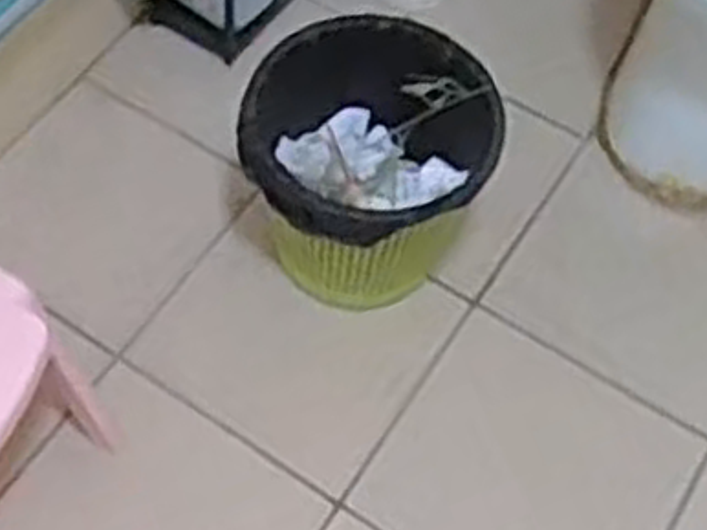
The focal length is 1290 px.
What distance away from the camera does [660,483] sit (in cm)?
153.8

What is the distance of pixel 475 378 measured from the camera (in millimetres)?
1567

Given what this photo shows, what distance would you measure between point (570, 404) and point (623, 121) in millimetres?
382

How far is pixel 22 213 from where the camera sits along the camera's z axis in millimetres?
1538

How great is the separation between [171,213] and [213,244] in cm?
6.5

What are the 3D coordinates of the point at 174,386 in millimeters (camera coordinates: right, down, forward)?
(-204, 136, 1469)

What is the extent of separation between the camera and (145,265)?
152.4cm

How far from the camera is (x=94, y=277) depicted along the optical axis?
1.512 metres

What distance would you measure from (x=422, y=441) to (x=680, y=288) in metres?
0.381

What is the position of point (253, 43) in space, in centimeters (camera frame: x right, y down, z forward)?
(-13.8, -30.6, 175.7)

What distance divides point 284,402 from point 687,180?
595 millimetres

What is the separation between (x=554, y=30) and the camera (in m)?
1.864

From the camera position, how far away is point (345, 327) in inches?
61.62

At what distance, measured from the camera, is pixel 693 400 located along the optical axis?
5.177ft

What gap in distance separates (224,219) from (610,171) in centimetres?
49.9

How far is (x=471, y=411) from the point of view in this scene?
155.3 cm

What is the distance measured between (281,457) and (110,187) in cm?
38.8

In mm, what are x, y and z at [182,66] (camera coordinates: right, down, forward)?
(-235, -271, 1741)
